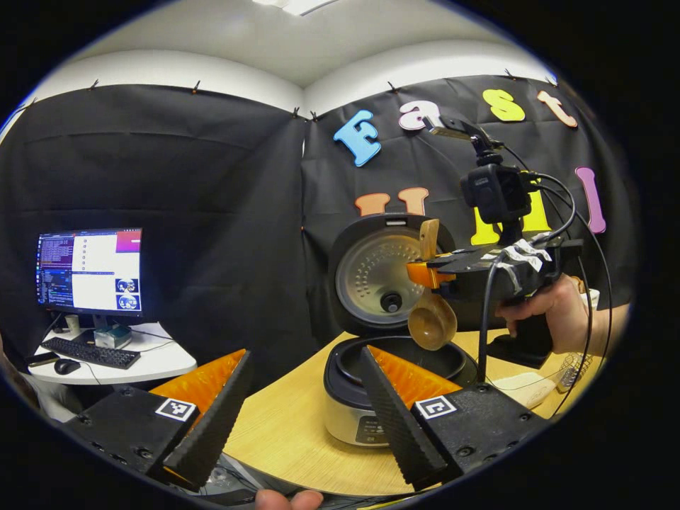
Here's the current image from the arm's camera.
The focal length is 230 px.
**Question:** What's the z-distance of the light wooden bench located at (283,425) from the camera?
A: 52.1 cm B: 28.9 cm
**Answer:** B

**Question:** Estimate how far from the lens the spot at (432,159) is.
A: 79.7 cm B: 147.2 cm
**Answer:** A

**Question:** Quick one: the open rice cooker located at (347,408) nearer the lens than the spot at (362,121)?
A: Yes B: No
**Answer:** A

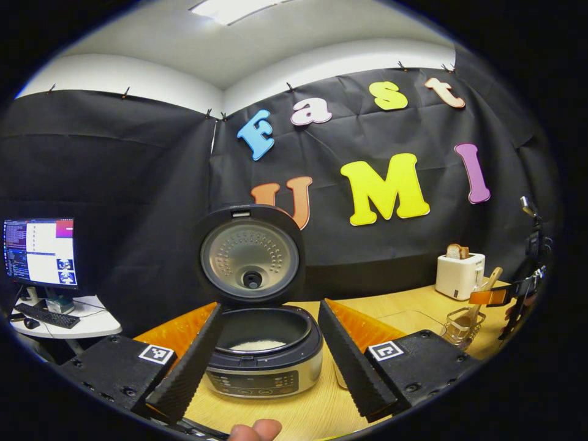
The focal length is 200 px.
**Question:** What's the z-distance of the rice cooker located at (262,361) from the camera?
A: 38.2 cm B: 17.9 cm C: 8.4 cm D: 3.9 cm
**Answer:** B

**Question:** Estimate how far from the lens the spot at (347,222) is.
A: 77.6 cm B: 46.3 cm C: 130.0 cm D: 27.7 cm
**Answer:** A

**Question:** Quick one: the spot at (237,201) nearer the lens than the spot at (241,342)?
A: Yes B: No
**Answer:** B

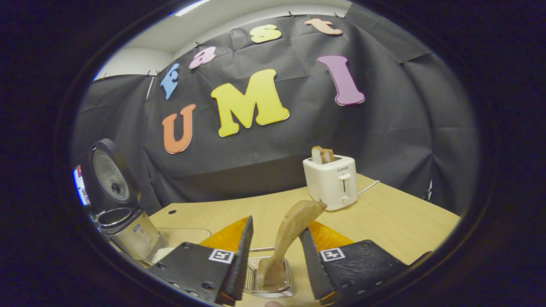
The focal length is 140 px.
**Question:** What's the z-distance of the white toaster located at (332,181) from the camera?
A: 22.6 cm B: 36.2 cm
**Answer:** B

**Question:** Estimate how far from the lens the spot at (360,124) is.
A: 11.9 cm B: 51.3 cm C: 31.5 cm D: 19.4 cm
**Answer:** B

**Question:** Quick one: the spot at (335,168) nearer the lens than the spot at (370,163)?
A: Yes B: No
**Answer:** A

